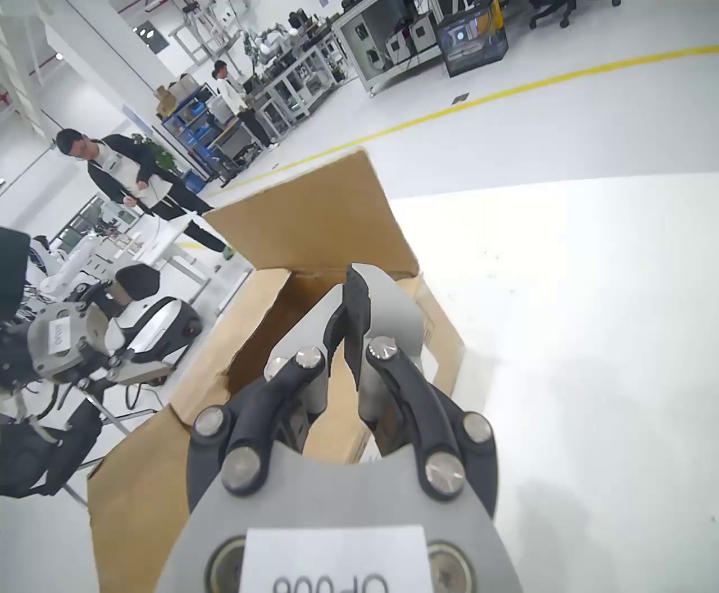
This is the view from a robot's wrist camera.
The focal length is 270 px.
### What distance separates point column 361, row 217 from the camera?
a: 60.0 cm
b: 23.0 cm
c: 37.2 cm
b

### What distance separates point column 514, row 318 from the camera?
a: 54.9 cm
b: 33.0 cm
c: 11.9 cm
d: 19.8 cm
b

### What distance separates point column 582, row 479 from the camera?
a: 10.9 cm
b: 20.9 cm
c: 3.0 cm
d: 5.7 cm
b

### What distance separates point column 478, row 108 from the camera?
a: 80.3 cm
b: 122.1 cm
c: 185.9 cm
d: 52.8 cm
c

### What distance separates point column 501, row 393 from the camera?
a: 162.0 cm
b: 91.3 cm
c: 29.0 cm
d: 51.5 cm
c

